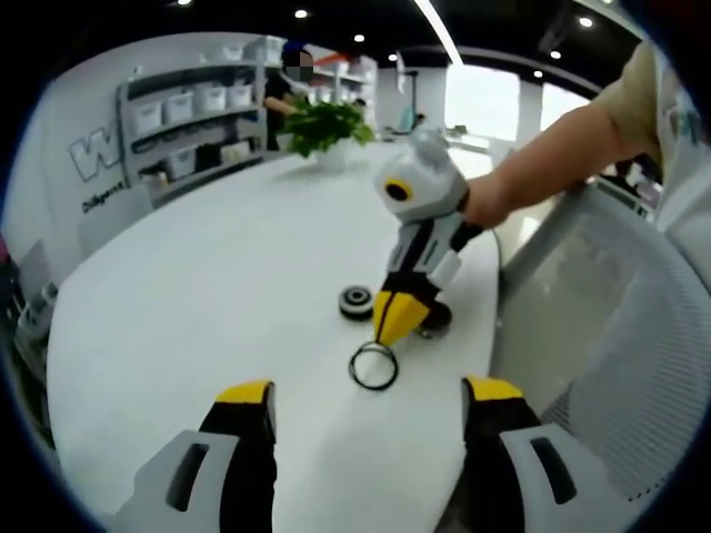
point (360, 72) depth value:
308.0 cm
straight-line distance point (389, 294) to point (191, 334):
24.3 cm
3D distance between point (423, 88) and point (527, 285):
583.3 cm
camera distance difference point (423, 88) vs point (191, 334):
386.0 cm
point (358, 473) depth from viewpoint:
12.9 cm
point (271, 179) depth value:
80.8 cm
point (358, 473)–point (271, 179) distance:
91.7 cm
range to point (389, 294):
21.1 cm
